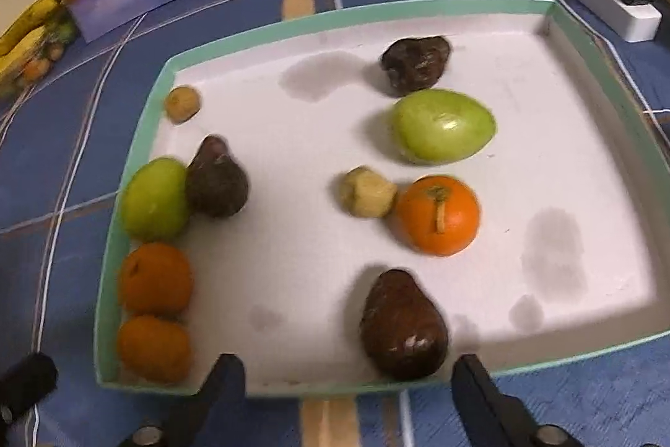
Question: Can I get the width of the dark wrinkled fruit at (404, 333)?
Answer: 1.2 inches

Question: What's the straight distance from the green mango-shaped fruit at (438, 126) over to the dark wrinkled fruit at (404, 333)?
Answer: 3.7 inches

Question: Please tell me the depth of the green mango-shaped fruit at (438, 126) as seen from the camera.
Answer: 6.3 inches

